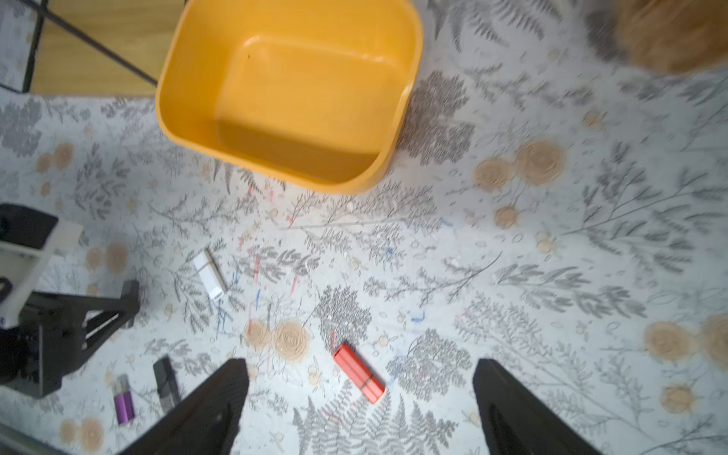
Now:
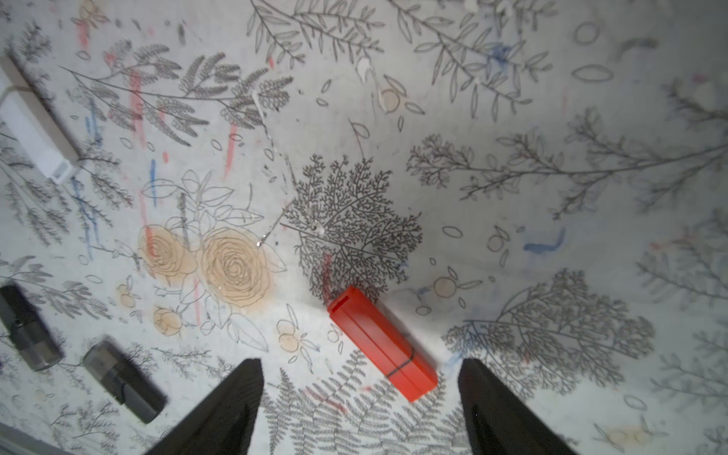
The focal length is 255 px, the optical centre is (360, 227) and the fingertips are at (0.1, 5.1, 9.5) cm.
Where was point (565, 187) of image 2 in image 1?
[420, 295]
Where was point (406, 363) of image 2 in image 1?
[368, 379]
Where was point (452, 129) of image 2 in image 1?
[378, 274]
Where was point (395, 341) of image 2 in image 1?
[363, 369]
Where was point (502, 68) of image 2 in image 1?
[391, 254]
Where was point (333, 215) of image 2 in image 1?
[335, 310]
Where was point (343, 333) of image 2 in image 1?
[340, 368]
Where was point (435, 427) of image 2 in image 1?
[389, 426]
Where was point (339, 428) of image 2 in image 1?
[339, 435]
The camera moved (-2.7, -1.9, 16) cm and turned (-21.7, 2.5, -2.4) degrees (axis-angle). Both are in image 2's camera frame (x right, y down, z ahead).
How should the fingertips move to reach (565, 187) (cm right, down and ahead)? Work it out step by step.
Same point in image 1: (420, 295)
Lens distortion: small
With the camera's turn undone = (420, 295) rotated by (21.7, -2.5, 2.4) degrees = (406, 199)
Shift in x = 406 − 565 = -159 px
Pixels from centre = 406 − 360 = 46 px
Depth = (focal length × move right − pixels from centre × move ahead) ÷ shift = (255 × (-2.7) − 46 × 16) ÷ (-159) = (-688.5 − 736) ÷ (-159) = -1424.5 ÷ (-159) = 9.0 cm
Right of the camera = (x − centre x) × depth ÷ focal length = (565 − 360) × 9.0 ÷ 255 = 7.2 cm
Down from the camera = (y − centre y) × depth ÷ focal length = (187 − 227) × 9.0 ÷ 255 = -1.4 cm
From the fingertips = (right, down, depth) − fingertips = (7.2, -1.4, 9.0) − (0.1, 5.1, 9.5) = (7.1, -6.5, -0.5) cm
Between the fingers? no
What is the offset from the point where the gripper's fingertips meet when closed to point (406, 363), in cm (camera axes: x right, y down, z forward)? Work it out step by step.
Same point in image 1: (368, 379)
Lens distortion: small, but non-square pixels can throw off triangulation
Depth by eye ≈ 11.1 cm
Right of the camera ≈ 2.0 cm
Down from the camera ≈ 5.5 cm
From the fingertips = (right, down, depth) − fingertips = (2.0, 5.5, 11.1) − (0.1, 5.1, 9.5) = (1.9, 0.4, 1.6) cm
Between the fingers? maybe
